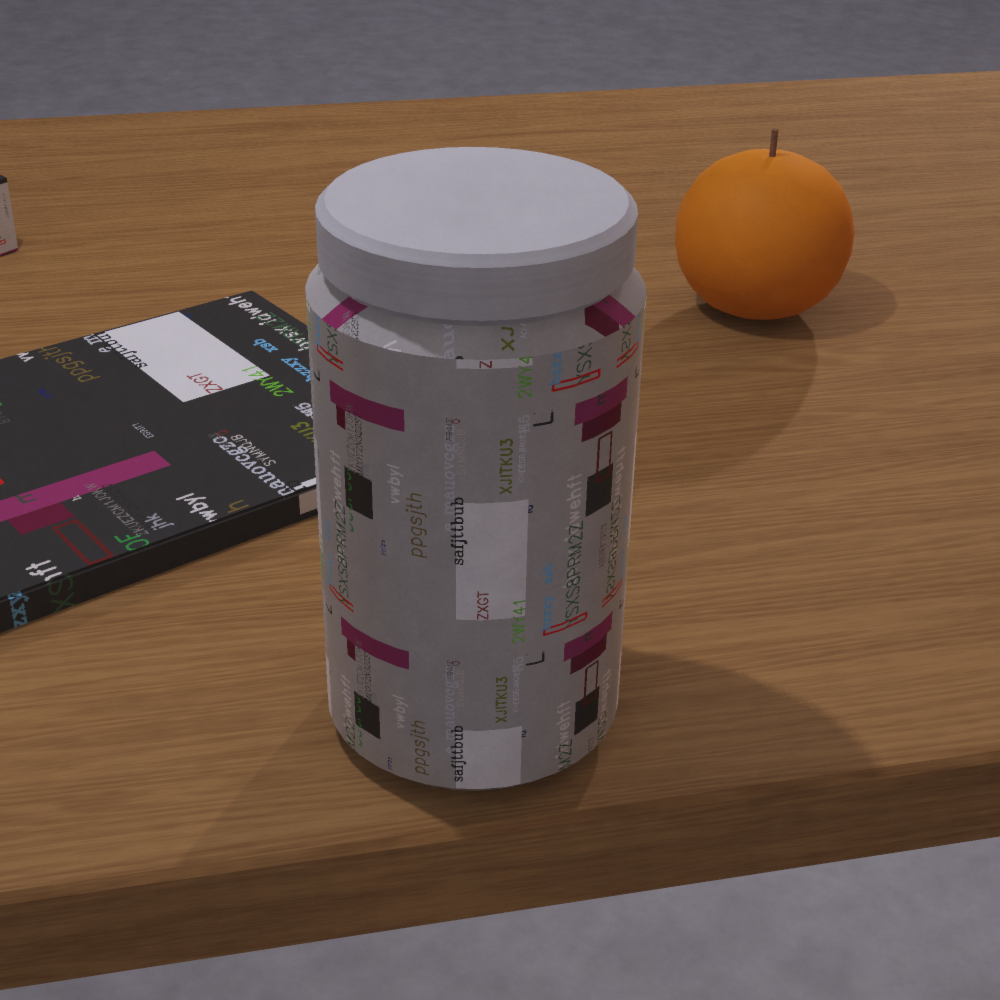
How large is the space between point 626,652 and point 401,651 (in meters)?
0.092

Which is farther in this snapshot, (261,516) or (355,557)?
(261,516)

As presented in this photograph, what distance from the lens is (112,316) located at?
1.938ft

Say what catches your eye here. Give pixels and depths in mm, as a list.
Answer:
- jar [474,457]: 310 mm

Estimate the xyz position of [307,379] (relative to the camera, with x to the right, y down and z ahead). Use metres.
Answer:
(-0.066, -0.041, 0.525)

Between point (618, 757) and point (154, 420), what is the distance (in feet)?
0.680

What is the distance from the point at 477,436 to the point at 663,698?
11.9 centimetres

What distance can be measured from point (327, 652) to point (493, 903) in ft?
0.237

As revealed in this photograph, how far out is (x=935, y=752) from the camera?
0.379 metres

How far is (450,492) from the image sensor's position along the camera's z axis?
315 millimetres

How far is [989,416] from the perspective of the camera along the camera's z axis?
1.743ft

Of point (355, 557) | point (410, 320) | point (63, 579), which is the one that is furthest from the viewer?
point (63, 579)

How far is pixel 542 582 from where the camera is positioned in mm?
330

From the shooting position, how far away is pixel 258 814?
0.357 m

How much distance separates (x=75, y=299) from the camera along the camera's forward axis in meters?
0.604

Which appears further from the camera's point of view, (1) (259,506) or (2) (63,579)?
(1) (259,506)

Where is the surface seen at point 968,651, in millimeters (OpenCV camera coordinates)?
(127, 41, 415)

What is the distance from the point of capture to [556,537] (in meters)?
0.326
